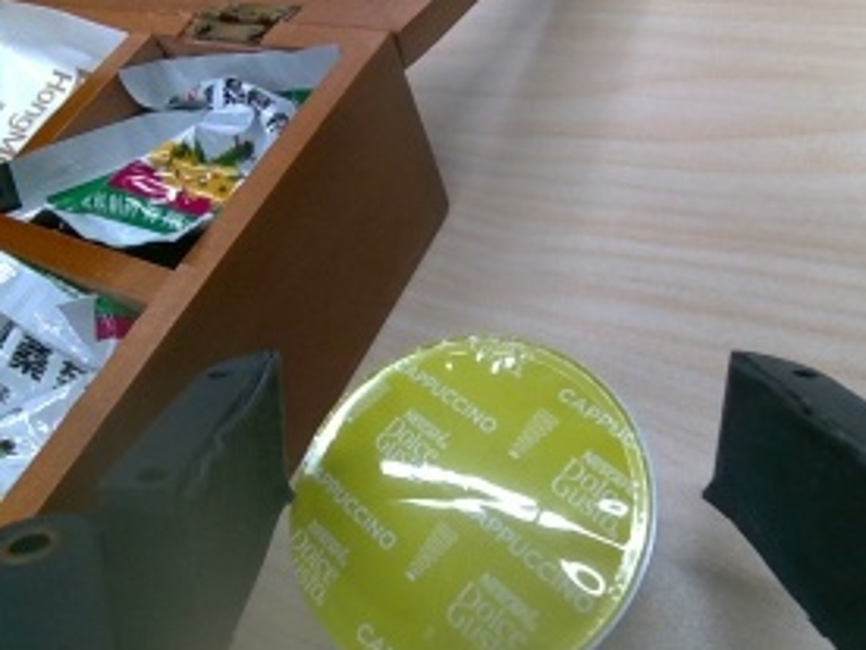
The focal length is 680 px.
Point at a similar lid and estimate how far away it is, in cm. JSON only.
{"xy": [472, 516], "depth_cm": 8.2}
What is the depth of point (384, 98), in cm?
13.9
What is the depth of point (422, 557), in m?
0.081
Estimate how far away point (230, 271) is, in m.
0.115
